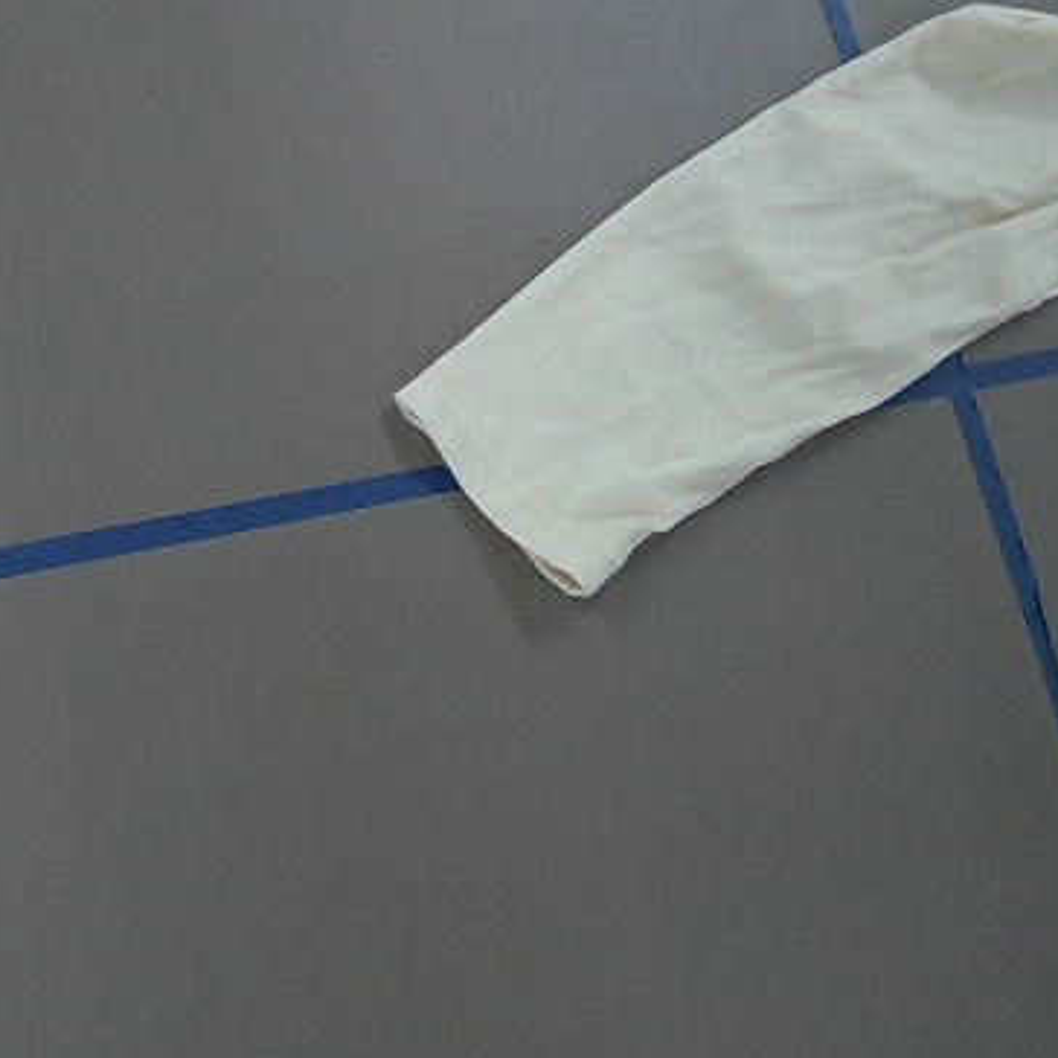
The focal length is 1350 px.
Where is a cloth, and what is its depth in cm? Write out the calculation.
Position in the image: (946, 181)
Edges: (823, 79), (981, 329)
Apparent size = √((981 - 823)² + (329 - 79)²) = 296 px
True size ≈ 11.3 cm
Depth = focal length × true size / apparent size = 1350 × 11.3 / 296 = 51.5 cm
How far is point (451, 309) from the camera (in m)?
0.48
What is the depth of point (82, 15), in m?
0.49
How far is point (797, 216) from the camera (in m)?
0.51
